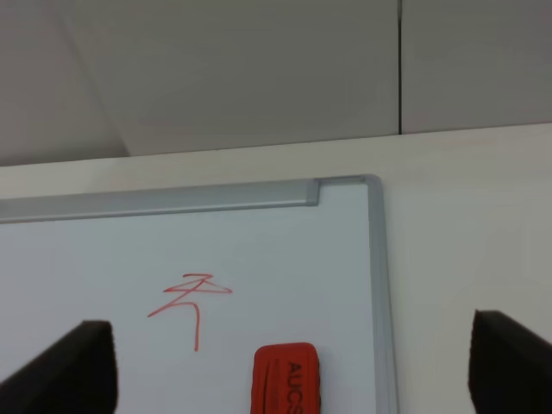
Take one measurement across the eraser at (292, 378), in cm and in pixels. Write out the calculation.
True size ≈ 5.8 cm
Opposite edges: (253, 378), (319, 378)
Apparent size = 319 - 253 = 66 px
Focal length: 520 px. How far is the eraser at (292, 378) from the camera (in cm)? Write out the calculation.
Depth = focal length * true size / apparent size = 520 * 5.8 / 66 = 45.7 cm
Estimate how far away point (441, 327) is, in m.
0.48
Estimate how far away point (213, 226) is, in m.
0.63
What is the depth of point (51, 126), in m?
0.76
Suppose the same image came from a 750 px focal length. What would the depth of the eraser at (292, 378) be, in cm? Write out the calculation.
Depth = focal length * true size / apparent size = 750 * 5.8 / 66 = 65.9 cm
